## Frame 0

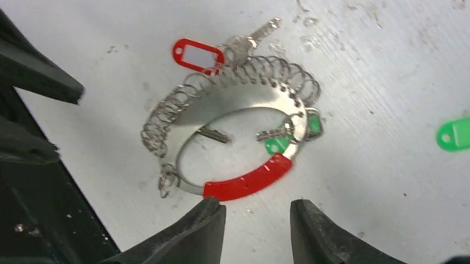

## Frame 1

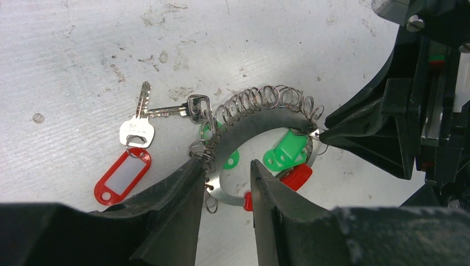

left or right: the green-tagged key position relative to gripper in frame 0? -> right
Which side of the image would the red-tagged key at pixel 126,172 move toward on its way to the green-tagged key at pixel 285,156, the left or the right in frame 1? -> right
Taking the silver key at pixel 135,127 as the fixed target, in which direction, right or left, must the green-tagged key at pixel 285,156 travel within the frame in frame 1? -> left
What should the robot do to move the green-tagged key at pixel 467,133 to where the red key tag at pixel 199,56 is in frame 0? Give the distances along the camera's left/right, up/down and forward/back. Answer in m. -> 0.200 m to the left, 0.068 m up and 0.044 m forward
